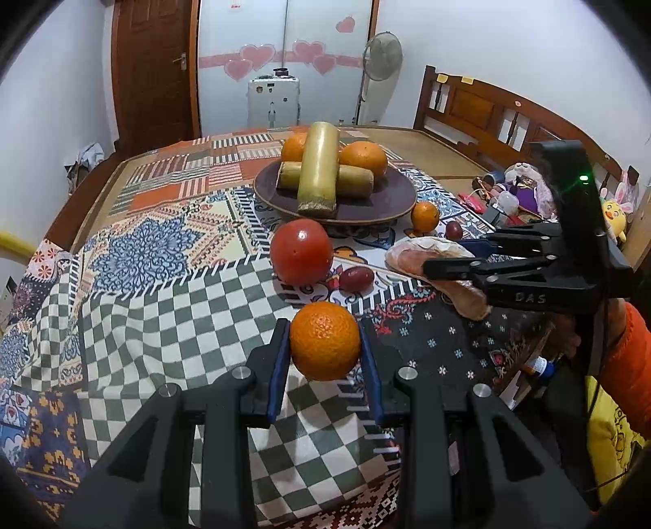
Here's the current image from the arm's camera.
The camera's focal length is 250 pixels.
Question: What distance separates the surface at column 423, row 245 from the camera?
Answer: 204mm

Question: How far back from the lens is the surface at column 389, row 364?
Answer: 85mm

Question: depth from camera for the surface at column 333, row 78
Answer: 1776mm

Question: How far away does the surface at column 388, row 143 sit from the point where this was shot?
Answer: 1154mm

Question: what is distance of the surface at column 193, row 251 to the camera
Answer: 221mm

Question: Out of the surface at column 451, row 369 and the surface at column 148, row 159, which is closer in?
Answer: the surface at column 451, row 369

